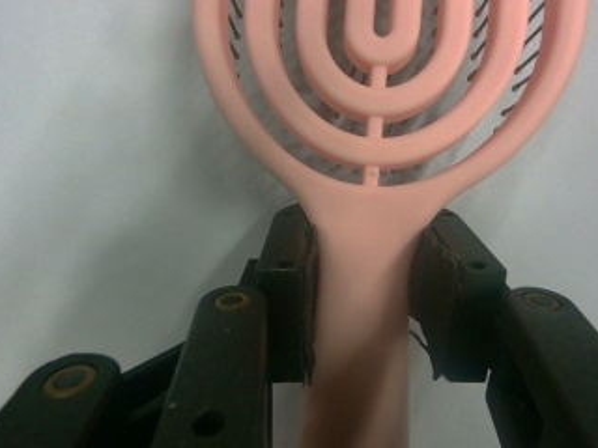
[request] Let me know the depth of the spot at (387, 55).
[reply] 75 millimeters.
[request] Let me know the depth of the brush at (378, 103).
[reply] 75 millimeters.
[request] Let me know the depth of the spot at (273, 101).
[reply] 76 millimeters.
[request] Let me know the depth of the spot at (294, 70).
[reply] 94 millimeters.
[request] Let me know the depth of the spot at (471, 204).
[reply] 109 millimeters.
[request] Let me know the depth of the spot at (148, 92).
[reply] 113 millimeters.
